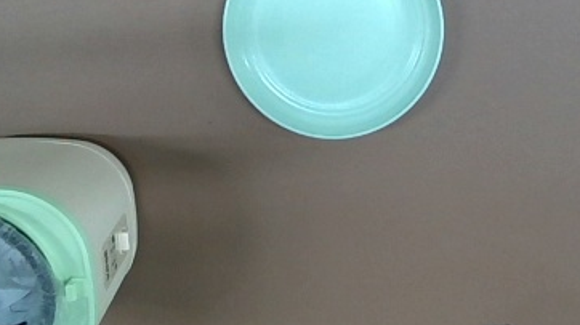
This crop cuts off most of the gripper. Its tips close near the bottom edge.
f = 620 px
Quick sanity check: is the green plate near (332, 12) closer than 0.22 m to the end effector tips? nope
